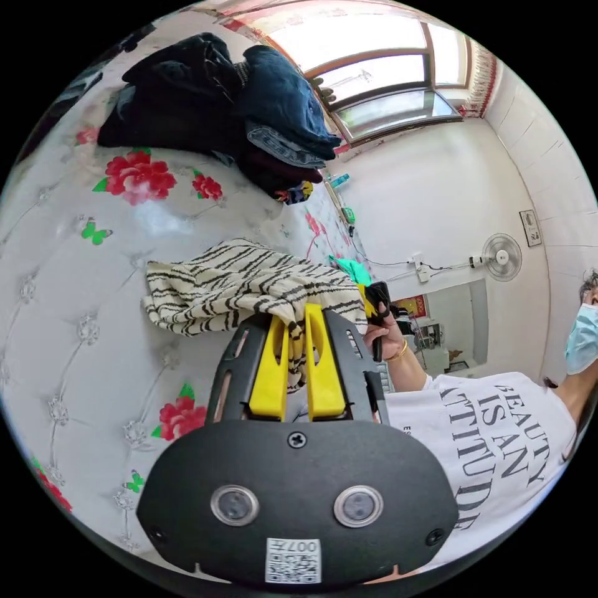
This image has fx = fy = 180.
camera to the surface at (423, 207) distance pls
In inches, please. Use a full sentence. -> From the lens, the surface at (423, 207) is about 57.3 in away.
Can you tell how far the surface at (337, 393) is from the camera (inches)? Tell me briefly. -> The surface at (337, 393) is at a depth of 2.6 in.
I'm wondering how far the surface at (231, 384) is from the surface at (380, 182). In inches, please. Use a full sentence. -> The real-world distance between the surface at (380, 182) and the surface at (231, 384) is approximately 91.5 in.
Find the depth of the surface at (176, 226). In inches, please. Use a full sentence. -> The range from the camera to the surface at (176, 226) is 9.9 in.
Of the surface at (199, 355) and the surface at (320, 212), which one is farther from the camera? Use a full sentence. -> Between the surface at (320, 212) and the surface at (199, 355), the greater distance from the camera belongs to the surface at (320, 212).
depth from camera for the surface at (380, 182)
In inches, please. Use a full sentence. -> Seen from the camera, the surface at (380, 182) lies at a depth of 63.6 in.
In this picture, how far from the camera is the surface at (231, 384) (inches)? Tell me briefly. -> The depth of the surface at (231, 384) is 2.6 in.
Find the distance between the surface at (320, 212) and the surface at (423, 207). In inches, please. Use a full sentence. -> As the crow flies, the surface at (320, 212) to the surface at (423, 207) is 53.2 in.
